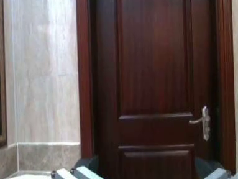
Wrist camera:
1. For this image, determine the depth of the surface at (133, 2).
1.21 m
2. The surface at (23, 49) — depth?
1.22 m
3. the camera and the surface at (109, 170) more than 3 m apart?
no
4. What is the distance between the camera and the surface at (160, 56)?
1.18 m
